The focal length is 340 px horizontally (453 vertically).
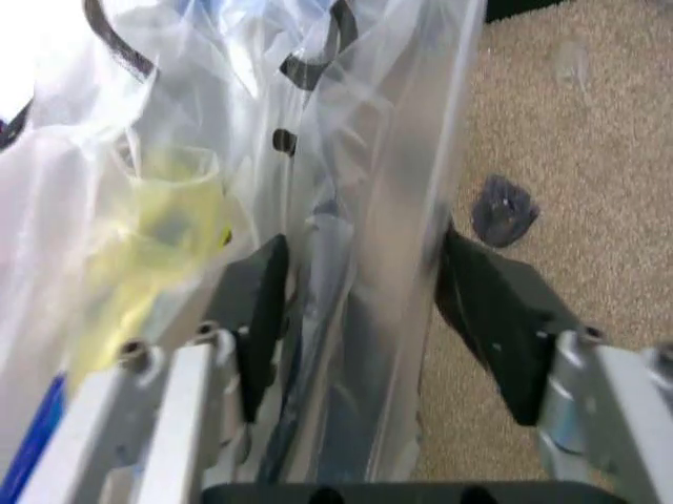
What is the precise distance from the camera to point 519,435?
300 mm

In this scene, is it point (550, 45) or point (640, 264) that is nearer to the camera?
point (640, 264)

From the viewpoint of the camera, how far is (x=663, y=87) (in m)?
0.353

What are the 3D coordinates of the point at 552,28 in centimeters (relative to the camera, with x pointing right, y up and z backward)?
(27.3, 20.8, -41.4)

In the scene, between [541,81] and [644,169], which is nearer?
[644,169]

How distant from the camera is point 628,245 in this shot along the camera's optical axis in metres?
0.321

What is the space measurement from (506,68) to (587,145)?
119mm

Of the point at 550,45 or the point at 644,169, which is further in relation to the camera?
the point at 550,45

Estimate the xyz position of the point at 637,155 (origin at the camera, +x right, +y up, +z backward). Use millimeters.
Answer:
(313, 75, -342)

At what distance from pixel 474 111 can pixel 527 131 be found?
6.3cm

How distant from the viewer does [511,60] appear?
422mm

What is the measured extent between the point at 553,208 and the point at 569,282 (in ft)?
0.206

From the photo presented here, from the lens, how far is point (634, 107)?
357mm

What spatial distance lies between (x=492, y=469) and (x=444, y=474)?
0.042 metres

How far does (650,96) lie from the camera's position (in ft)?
1.164

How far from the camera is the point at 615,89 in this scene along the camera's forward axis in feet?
1.209

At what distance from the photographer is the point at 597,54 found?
1.268 feet

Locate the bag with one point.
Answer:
[352,158]
